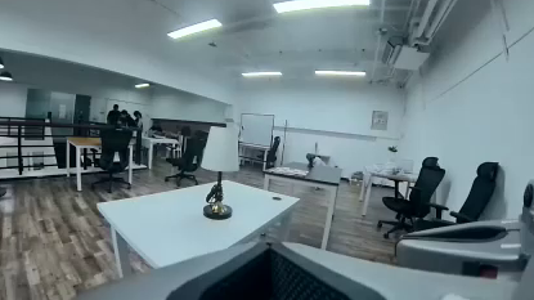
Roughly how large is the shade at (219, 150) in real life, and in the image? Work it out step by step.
Physical span ~ 17.4 cm
Endpoints: (218, 127), (220, 171)
Span in the image = sqrt((220 - 218)**2 + (171 - 127)**2) = 44 px
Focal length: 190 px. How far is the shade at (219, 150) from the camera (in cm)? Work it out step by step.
Depth = focal length * physical span / span in the image = 190 * 17.4 / 44 = 75.1 cm
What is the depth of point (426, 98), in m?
3.04
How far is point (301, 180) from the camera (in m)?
1.86
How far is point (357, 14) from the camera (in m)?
2.69
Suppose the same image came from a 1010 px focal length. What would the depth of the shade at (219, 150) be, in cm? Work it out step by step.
Depth = focal length * physical span / span in the image = 1010 * 17.4 / 44 = 399.4 cm
